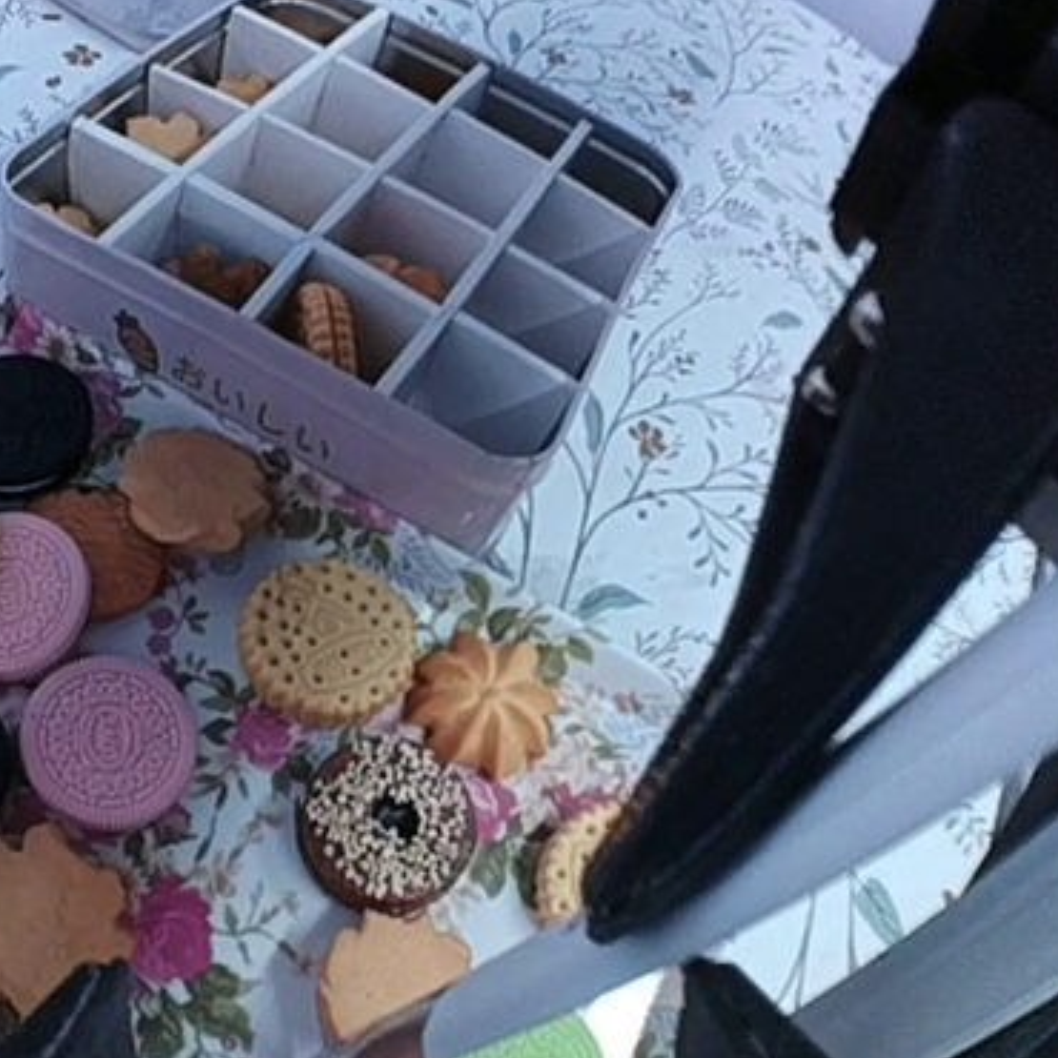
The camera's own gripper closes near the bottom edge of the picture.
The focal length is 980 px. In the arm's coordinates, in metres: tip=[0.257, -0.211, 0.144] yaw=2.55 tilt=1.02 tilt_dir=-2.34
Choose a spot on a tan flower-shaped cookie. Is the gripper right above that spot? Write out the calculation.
Tan flower-shaped cookie: pixel (41, 910)
Spot straight below the gripper: (252, 1037)
Offset right in the image ≈ -0.050 m
Offset up in the image ≈ 0.024 m
Image right, in the arm's axes = (cos(yaw), sin(yaw)) = (cos(2.55), sin(2.55)) = (-0.830, 0.558)
Image up, in the arm's axes = (-sin(yaw), cos(yaw)) = (-0.558, -0.830)
Move = offset right × image right + offset up × image up = -0.050 × (-0.830, 0.558) + 0.024 × (-0.558, -0.830) = (0.028, -0.048) m
New position = tip + move = (0.257, -0.211) + (0.028, -0.048) = (0.285, -0.259) m
Distance to move = √(0.028² + (-0.048)²) = 0.056 m
Lined up (within 0.02 m)? 0.056 ≥ 0.02, so no
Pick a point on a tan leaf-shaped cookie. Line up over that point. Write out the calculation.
Tan leaf-shaped cookie: pixel (384, 962)
Spot straight below the gripper: (252, 1037)
Offset right in the image ≈ 0.028 m
Offset up in the image ≈ 0.019 m
Image right, in the arm's axes = (cos(yaw), sin(yaw)) = (cos(2.55), sin(2.55)) = (-0.830, 0.558)
Image up, in the arm's axes = (-sin(yaw), cos(yaw)) = (-0.558, -0.830)
Move = offset right × image right + offset up × image up = 0.028 × (-0.830, 0.558) + 0.019 × (-0.558, -0.830) = (-0.034, 0.000) m
New position = tip + move = (0.257, -0.211) + (-0.034, 0.000) = (0.223, -0.211) m
Distance to move = √((-0.034)² + 0.000²) = 0.034 m
Lined up to begin with (within 0.02 m)? 0.034 ≥ 0.02, so no
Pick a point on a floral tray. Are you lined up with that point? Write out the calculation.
Floral tray: pixel (235, 930)
Spot straight below the gripper: (252, 1037)
Offset right in the image ≈ -0.004 m
Offset up in the image ≈ 0.026 m
Image right, in the arm's axes = (cos(yaw), sin(yaw)) = (cos(2.55), sin(2.55)) = (-0.830, 0.558)
Image up, in the arm's axes = (-sin(yaw), cos(yaw)) = (-0.558, -0.830)
Move = offset right × image right + offset up × image up = -0.004 × (-0.830, 0.558) + 0.026 × (-0.558, -0.830) = (-0.011, -0.024) m
New position = tip + move = (0.257, -0.211) + (-0.011, -0.024) = (0.246, -0.235) m
Distance to move = √((-0.011)² + (-0.024)²) = 0.026 m
Lined up (within 0.02 m)? 0.026 ≥ 0.02, so no
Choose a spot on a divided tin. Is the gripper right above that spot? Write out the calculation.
Divided tin: pixel (396, 144)
Spot straight below the gripper: (252, 1037)
Offset right in the image ≈ 0.026 m
Offset up in the image ≈ 0.285 m
Image right, in the arm's axes = (cos(yaw), sin(yaw)) = (cos(2.55), sin(2.55)) = (-0.830, 0.558)
Image up, in the arm's axes = (-sin(yaw), cos(yaw)) = (-0.558, -0.830)
Move = offset right × image right + offset up × image up = 0.026 × (-0.830, 0.558) + 0.285 × (-0.558, -0.830) = (-0.181, -0.222) m
New position = tip + move = (0.257, -0.211) + (-0.181, -0.222) = (0.076, -0.433) m
Distance to move = √((-0.181)² + (-0.222)²) = 0.286 m
Lined up (within 0.02 m)? 0.286 ≥ 0.02, so no
